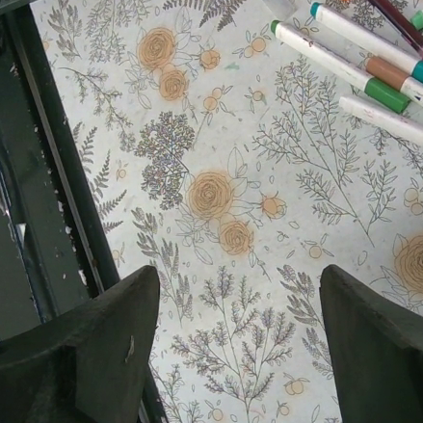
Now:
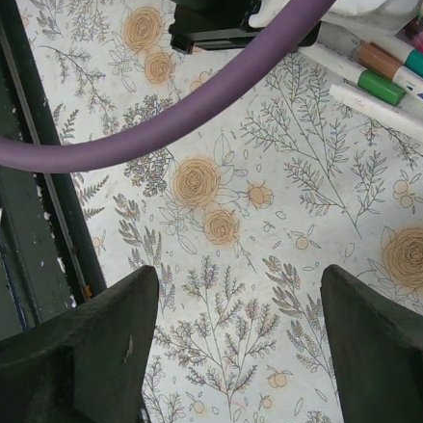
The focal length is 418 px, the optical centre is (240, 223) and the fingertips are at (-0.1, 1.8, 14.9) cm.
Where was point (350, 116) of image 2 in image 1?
[359, 126]
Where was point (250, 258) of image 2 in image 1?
[265, 267]
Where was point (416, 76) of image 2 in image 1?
out of view
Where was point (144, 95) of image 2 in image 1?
[159, 112]
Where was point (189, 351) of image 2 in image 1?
[207, 359]
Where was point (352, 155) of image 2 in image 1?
[362, 165]
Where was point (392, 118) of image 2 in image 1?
[401, 127]
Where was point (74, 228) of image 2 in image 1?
[94, 242]
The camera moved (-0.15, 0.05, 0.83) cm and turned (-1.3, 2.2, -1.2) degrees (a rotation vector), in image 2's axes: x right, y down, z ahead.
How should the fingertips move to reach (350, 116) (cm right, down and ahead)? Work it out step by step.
Same point in image 1: (359, 126)
Lens distortion: small
Without the rotation = (359, 126) rotated by (1.3, -2.2, 1.2) degrees = (345, 119)
Disparity in x = 345 - 350 = -5 px, too small to triangulate
Estimated depth ~ 29.5 cm
Right of the camera = (x - centre x) * depth / focal length = (350 - 240) * 29.5 / 418 = 7.8 cm
Down from the camera = (y - centre y) * depth / focal length = (116 - 223) * 29.5 / 418 = -7.6 cm
From the fingertips = (right, down, depth) - fingertips = (7.8, -7.6, 29.5) - (-0.1, 1.8, 14.9) = (7.9, -9.4, 14.6) cm
If I closed now, would that point be between the fingertips? no
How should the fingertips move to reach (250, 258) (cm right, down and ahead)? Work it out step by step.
Same point in image 1: (265, 267)
Lens distortion: small
Without the rotation = (265, 267) rotated by (1.3, -2.2, 1.2) degrees = (248, 258)
Disparity in x = 248 - 250 = -2 px, too small to triangulate
Estimated depth ~ 31.2 cm
Right of the camera = (x - centre x) * depth / focal length = (250 - 240) * 31.2 / 418 = 0.7 cm
Down from the camera = (y - centre y) * depth / focal length = (258 - 223) * 31.2 / 418 = 2.6 cm
From the fingertips = (right, down, depth) - fingertips = (0.7, 2.6, 31.2) - (-0.1, 1.8, 14.9) = (0.8, 0.8, 16.3) cm
If I closed now, would that point be between the fingertips? no
